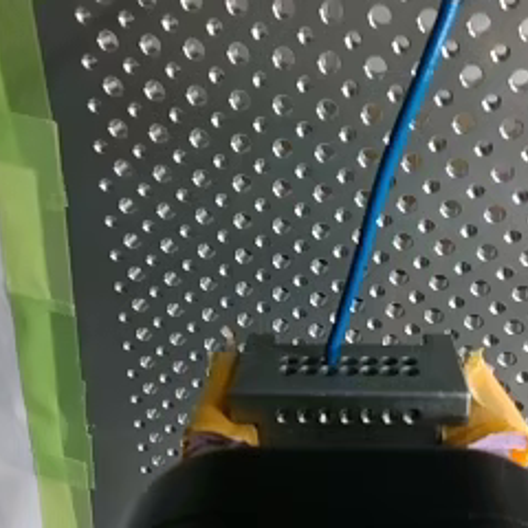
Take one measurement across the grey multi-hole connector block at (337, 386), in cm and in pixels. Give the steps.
True span ≈ 4.0 cm
Endpoints: (232, 386), (465, 386)
Span in pixels = 465 - 232 = 233 px
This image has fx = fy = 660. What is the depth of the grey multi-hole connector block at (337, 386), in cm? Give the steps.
Depth = focal length · true span / span in pixels = 660 · 4.0 / 233 = 11.3 cm
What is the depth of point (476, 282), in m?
0.33
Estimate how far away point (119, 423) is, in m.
0.42
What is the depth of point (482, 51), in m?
0.27
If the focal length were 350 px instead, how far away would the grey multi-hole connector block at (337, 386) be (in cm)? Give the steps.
Depth = focal length · true span / span in pixels = 350 · 4.0 / 233 = 6.0 cm
